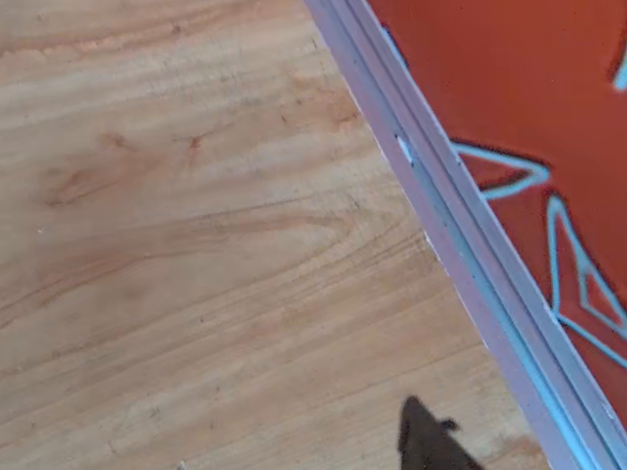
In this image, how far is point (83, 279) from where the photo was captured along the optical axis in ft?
0.801

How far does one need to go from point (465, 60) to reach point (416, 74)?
0.045 metres

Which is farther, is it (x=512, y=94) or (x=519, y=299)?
(x=519, y=299)

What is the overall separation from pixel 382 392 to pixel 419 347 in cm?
2.9

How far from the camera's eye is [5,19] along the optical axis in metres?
0.270

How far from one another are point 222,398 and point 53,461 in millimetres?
72

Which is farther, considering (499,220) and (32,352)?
(499,220)

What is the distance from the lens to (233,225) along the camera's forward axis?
11.05 inches

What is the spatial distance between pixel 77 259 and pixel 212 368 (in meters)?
0.076

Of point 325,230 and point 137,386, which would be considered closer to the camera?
point 137,386

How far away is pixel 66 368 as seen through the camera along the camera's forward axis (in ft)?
0.757

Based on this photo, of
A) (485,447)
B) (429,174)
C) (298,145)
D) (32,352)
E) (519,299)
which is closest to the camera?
(32,352)

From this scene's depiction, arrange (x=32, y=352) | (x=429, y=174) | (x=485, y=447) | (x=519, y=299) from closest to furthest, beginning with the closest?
(x=32, y=352)
(x=485, y=447)
(x=429, y=174)
(x=519, y=299)

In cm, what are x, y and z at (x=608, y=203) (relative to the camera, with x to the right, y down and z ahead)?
(14.8, -2.0, 34.0)

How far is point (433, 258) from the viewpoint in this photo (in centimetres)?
31.6

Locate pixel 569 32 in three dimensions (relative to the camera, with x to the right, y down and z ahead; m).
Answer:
(0.130, -0.102, 0.321)

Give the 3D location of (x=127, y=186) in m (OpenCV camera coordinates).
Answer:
(-0.093, -0.022, 0.266)

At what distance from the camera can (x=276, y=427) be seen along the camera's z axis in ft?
0.843

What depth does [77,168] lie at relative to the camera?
0.259m

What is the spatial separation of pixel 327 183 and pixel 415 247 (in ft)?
0.175

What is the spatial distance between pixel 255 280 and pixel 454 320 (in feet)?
0.328

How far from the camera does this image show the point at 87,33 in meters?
0.286

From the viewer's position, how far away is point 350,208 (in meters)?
0.308
